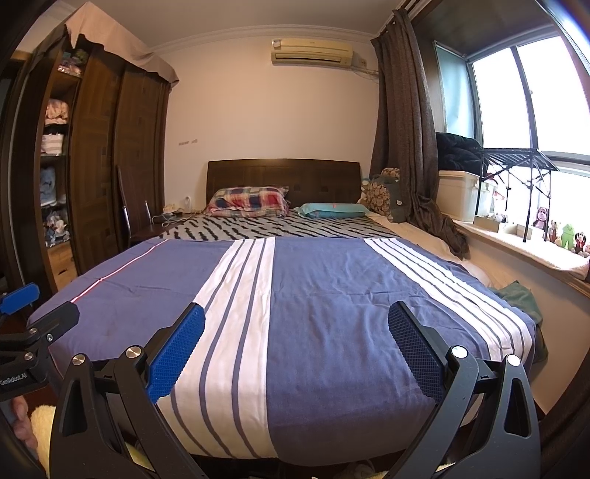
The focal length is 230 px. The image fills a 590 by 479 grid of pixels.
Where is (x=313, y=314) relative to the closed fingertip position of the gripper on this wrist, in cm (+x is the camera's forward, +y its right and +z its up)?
(35.2, 4.0, -12.1)

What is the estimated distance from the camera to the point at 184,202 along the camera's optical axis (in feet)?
7.114

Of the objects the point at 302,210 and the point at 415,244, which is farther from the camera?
the point at 302,210

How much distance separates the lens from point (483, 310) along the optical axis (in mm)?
426

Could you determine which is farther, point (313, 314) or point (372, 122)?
point (372, 122)

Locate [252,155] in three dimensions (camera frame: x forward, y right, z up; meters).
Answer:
(2.084, -0.413, 0.849)

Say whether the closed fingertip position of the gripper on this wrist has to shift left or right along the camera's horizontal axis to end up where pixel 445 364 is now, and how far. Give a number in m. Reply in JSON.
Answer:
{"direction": "right", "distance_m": 0.054}

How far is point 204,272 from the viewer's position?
714mm

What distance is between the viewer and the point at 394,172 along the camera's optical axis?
5.783 ft

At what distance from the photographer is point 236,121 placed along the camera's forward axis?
199.1 cm

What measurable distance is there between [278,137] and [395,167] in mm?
1144

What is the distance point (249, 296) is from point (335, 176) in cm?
178.3

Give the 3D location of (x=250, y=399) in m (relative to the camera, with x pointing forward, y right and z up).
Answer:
(0.275, -0.066, -0.233)

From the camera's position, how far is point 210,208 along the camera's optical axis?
1755 millimetres

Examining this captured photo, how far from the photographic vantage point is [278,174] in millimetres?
2071

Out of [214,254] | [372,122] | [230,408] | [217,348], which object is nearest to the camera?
[230,408]

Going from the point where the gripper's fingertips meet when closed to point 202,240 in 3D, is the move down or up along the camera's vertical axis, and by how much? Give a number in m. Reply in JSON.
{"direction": "up", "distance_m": 0.050}

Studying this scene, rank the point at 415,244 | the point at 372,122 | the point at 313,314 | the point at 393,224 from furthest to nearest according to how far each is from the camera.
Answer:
the point at 372,122 > the point at 393,224 > the point at 415,244 > the point at 313,314

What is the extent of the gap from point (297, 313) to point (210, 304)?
21.5cm

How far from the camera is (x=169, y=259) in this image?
80.1cm

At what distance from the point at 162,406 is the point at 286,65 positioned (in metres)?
2.632

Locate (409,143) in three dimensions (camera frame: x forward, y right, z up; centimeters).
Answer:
(140.5, 85.1, 73.3)

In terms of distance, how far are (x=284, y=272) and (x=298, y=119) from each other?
182.8 centimetres

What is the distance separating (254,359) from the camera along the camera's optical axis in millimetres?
340

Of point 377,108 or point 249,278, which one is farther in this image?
point 377,108

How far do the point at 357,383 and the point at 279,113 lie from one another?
2.268 metres

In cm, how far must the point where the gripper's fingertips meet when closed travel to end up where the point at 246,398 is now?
25.5
